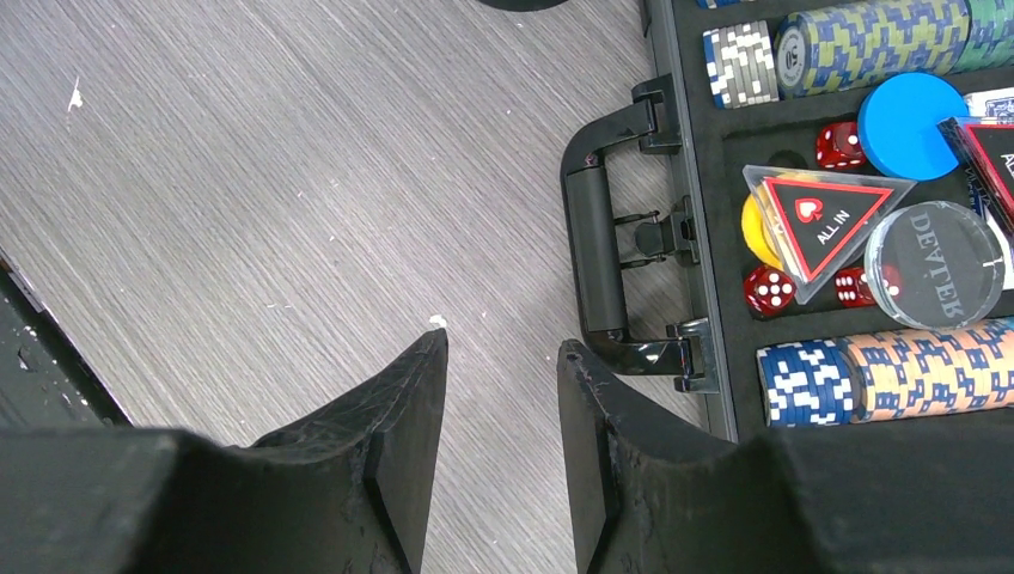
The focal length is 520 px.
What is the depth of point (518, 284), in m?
0.306
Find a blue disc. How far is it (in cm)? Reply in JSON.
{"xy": [914, 101], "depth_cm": 23.4}
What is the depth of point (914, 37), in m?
0.228
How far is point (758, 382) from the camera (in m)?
0.241
